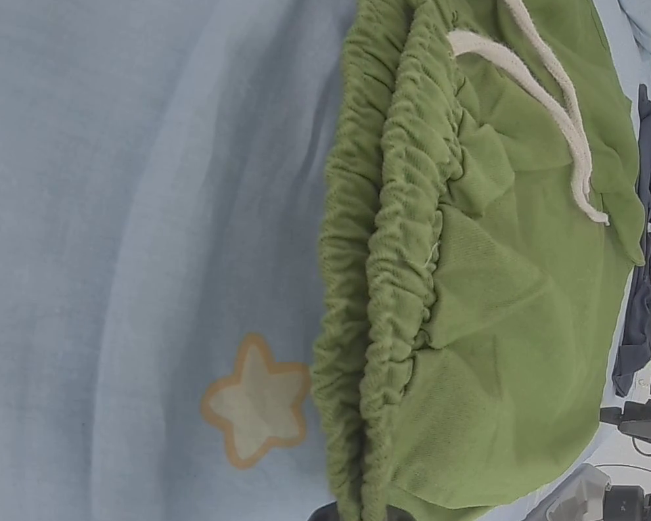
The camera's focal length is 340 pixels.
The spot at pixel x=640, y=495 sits 30.4 cm from the camera.
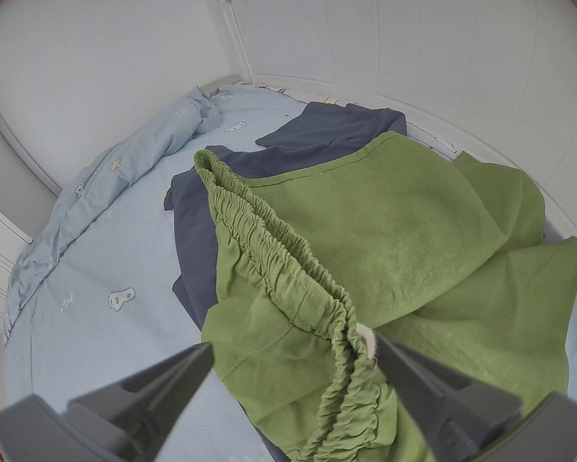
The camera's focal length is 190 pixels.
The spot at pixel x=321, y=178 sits 22.0 cm from the camera.
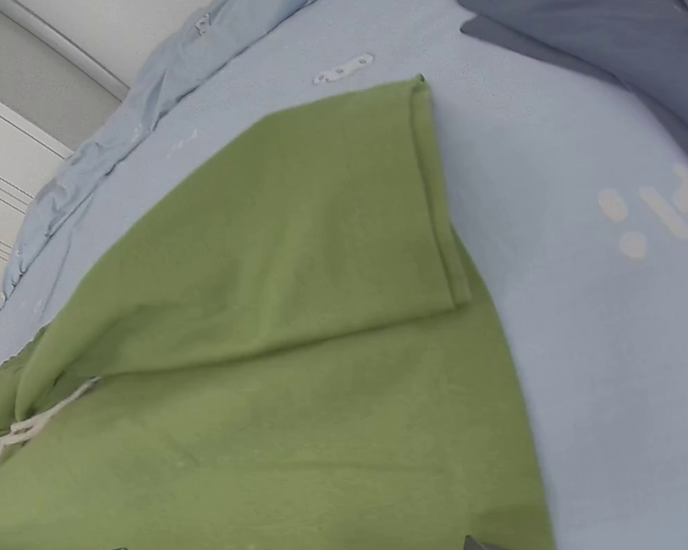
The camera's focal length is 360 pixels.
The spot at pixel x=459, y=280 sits 11.6 cm from the camera.
